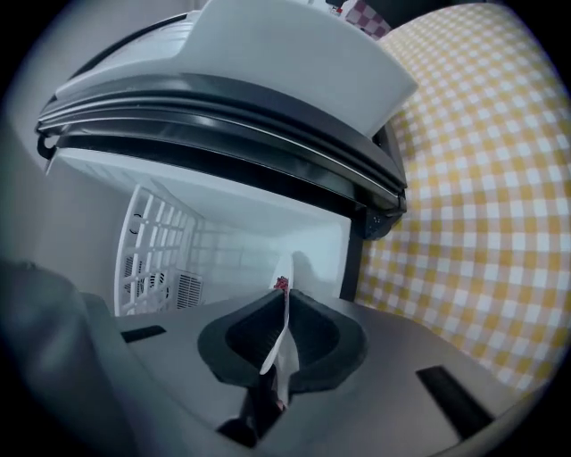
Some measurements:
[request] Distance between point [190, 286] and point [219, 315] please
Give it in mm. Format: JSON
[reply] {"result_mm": 262}
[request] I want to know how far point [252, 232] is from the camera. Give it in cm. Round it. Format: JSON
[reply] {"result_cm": 29}
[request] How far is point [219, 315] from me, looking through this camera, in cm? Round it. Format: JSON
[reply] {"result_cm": 6}
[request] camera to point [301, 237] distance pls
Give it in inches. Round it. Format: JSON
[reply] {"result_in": 8}
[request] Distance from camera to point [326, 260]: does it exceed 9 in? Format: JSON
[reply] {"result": false}
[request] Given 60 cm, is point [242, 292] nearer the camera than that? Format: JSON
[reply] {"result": true}
